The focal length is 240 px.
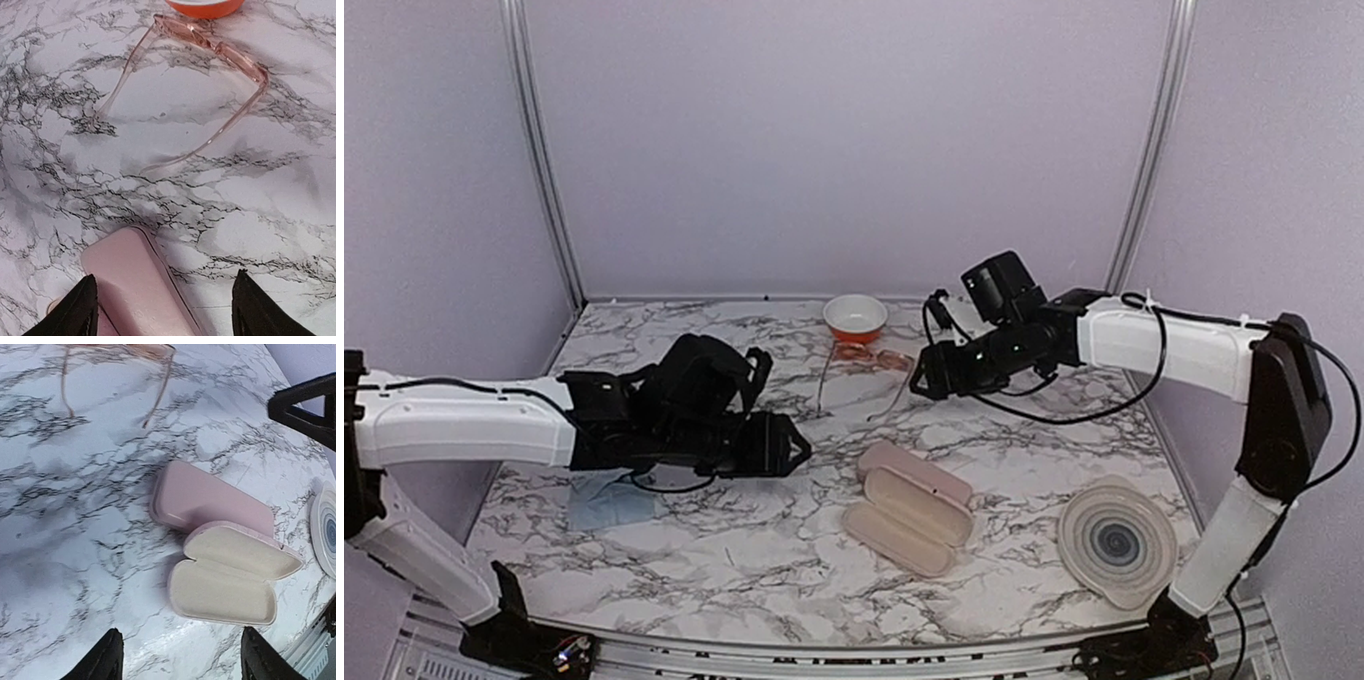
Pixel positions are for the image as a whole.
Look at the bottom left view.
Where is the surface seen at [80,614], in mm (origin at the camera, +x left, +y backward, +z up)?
(81, -193, -93)

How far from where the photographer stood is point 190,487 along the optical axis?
24.2cm

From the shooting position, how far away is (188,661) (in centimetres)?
22.3

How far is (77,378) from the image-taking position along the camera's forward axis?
0.252m

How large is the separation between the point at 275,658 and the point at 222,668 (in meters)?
0.226

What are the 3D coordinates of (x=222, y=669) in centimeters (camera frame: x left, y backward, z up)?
(-6.5, -23.7, -19.0)

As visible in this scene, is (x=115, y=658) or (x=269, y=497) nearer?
(x=115, y=658)

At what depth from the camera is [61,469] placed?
219 millimetres

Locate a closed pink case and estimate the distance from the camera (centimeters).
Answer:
(207,501), 24.6 centimeters

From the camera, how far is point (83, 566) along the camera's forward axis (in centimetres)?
20.6

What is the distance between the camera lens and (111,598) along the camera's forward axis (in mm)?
210

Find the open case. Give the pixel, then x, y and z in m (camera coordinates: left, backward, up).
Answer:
(224,589), at (-0.065, -0.260, -0.090)

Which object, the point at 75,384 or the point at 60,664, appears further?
the point at 75,384

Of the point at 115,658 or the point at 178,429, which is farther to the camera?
the point at 178,429

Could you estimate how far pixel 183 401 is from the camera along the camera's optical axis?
1.041ft

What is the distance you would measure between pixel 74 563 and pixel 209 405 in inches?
11.55

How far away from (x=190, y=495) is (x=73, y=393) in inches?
7.30

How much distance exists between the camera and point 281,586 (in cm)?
31.2
